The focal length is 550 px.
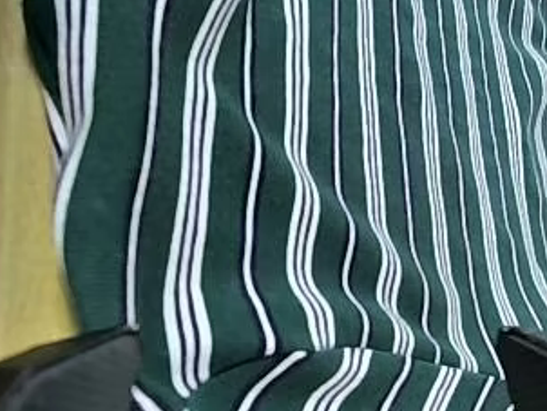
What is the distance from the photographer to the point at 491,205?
0.251m

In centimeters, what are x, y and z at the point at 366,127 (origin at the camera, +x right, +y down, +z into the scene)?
(3.3, -2.6, 19.9)

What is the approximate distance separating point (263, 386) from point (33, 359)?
0.069 metres

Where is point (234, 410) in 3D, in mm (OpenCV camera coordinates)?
(-9, 47, 121)

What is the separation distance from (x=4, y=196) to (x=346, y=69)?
127 millimetres

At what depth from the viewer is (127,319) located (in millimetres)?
116

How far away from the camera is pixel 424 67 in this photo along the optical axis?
244 mm

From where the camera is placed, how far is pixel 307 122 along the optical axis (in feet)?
0.572

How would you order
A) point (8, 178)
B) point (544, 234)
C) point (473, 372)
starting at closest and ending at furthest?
point (8, 178), point (473, 372), point (544, 234)

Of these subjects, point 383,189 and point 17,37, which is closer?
point 17,37

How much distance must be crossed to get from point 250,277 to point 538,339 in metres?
0.071

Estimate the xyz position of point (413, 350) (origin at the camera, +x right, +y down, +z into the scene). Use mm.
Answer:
(45, 46, 172)

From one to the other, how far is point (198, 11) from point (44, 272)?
7.9 centimetres

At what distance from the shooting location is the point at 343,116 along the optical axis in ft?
0.625

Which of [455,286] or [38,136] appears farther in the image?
[455,286]

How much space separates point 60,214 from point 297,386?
6.9 cm

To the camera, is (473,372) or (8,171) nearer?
(8,171)

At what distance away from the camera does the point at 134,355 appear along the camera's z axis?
0.090 m

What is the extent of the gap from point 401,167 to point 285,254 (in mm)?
80

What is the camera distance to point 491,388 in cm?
19.5

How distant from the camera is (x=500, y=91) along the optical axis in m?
0.296

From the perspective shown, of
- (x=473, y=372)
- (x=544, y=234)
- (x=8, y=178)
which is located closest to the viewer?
(x=8, y=178)

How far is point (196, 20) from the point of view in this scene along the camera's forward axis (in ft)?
0.495
